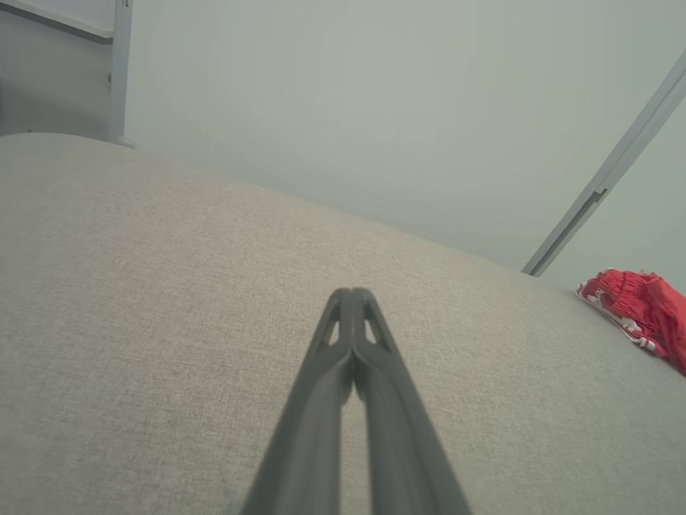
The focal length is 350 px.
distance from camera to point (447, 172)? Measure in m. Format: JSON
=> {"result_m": 0.755}
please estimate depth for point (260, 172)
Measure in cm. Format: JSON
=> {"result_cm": 74.8}
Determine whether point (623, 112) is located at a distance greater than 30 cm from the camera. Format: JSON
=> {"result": true}
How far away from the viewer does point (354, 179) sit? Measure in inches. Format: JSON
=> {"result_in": 30.0}
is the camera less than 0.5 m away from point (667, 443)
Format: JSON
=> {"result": true}
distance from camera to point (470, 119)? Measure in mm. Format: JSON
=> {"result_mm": 694}
